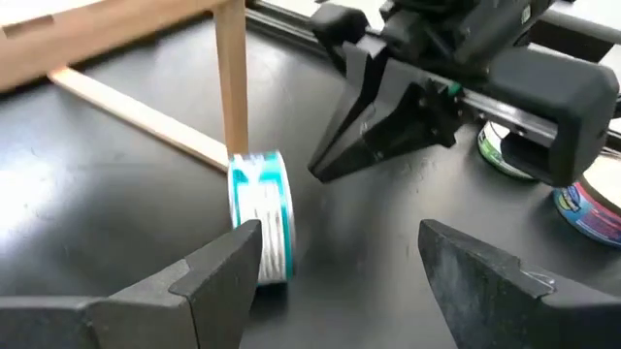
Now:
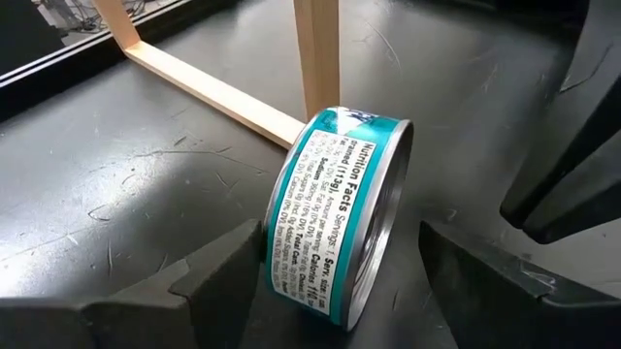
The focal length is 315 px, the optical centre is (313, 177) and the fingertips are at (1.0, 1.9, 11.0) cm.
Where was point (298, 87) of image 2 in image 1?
[217, 114]
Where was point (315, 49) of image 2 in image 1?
[232, 98]
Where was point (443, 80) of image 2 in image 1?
[323, 118]
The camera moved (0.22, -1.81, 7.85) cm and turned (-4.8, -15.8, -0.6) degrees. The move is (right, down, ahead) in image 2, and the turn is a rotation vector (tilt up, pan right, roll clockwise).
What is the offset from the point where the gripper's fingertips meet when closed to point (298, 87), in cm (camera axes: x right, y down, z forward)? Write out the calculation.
In image 1: (217, 114)
Lens distortion: small
With the camera's turn undone = (217, 114) rotated by (4.8, 15.8, 0.6) degrees = (307, 89)
Disparity in x = 307 - 298 = 9 px, too small to triangulate
Depth by eye ~ 25.6 cm
Right of the camera = (x - centre x) * depth / focal length = (298 - 313) * 25.6 / 315 = -1.2 cm
Down from the camera = (y - centre y) * depth / focal length = (87 - 177) * 25.6 / 315 = -7.3 cm
From the fingertips = (right, down, depth) - fingertips = (-1.2, -7.3, 25.6) - (1.0, 1.9, 11.0) = (-2.2, -9.2, 14.6) cm
Would closing now pinch that exact spot? no
